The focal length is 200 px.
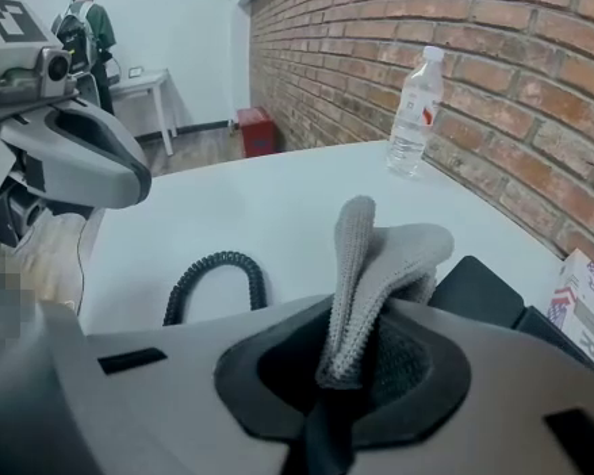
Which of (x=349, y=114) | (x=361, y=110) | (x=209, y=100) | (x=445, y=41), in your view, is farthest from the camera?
(x=209, y=100)

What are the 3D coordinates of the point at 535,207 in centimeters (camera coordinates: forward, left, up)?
(19.5, -38.5, 2.7)

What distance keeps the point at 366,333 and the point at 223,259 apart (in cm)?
17.0

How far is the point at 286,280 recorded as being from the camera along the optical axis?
0.21m

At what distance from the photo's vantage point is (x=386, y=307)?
3.29 inches

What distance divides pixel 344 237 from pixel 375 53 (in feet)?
1.88

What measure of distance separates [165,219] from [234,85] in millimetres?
2449

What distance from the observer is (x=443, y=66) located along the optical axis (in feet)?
0.80

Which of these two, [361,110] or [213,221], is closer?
[213,221]

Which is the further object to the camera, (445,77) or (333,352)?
(445,77)

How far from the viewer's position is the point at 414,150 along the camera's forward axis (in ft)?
0.93

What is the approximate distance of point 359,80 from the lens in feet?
1.56

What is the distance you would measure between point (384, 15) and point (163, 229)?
0.65 meters

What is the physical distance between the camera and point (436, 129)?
32.1 centimetres

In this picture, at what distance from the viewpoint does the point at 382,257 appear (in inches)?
3.92

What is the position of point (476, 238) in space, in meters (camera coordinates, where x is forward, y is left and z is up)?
(0.228, -0.256, -0.014)

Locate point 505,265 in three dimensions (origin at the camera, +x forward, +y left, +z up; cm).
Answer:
(19.1, -27.2, -5.5)

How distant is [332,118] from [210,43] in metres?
2.11

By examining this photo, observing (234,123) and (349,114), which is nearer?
(349,114)

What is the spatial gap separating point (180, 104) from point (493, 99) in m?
2.80

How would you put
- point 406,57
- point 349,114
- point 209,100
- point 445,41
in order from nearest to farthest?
point 445,41, point 406,57, point 349,114, point 209,100

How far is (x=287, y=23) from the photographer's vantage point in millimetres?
764

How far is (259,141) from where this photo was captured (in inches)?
47.85
